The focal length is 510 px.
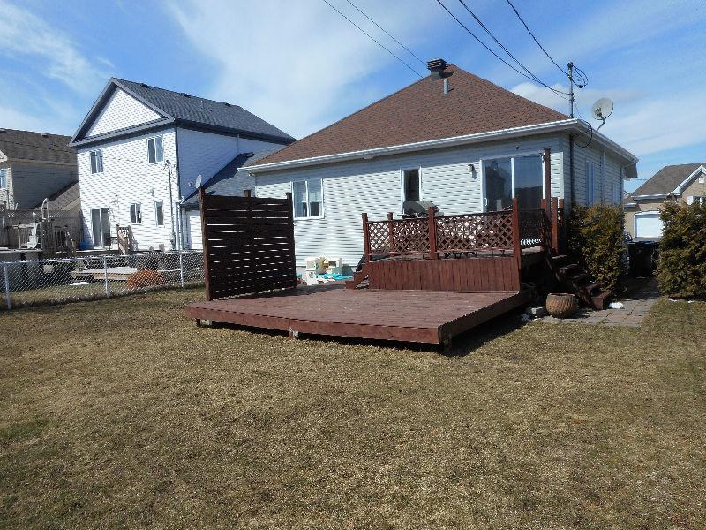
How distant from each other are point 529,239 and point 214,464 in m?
7.42

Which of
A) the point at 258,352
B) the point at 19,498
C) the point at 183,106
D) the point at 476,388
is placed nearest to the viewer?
the point at 19,498

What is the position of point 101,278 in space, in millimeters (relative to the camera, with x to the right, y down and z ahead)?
(-8782, 477, 17906)

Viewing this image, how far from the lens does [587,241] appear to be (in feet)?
31.9

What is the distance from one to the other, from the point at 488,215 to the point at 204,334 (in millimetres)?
5042

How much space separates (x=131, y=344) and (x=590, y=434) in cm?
612

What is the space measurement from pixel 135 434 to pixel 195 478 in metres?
1.06

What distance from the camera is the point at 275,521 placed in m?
2.76

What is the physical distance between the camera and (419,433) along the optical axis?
3820mm

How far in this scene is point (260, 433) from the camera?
13.0 feet

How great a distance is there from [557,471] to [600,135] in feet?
33.5

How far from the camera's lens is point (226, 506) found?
9.59 ft

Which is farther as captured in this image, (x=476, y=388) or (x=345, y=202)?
(x=345, y=202)

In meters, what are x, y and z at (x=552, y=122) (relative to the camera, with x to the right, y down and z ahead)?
(3.96, -2.84, 10.23)

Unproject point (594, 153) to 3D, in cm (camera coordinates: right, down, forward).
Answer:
(598, -277, 1273)

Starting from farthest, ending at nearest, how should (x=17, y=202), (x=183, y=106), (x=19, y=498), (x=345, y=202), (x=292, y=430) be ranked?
(x=17, y=202) > (x=183, y=106) > (x=345, y=202) > (x=292, y=430) > (x=19, y=498)

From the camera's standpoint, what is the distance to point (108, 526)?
2.78m

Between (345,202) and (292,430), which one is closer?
(292,430)

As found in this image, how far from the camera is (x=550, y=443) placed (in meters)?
3.54

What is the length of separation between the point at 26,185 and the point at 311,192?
22.6 m

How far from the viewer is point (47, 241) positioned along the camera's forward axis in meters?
21.1

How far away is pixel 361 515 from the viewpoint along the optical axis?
109 inches

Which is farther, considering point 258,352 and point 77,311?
point 77,311
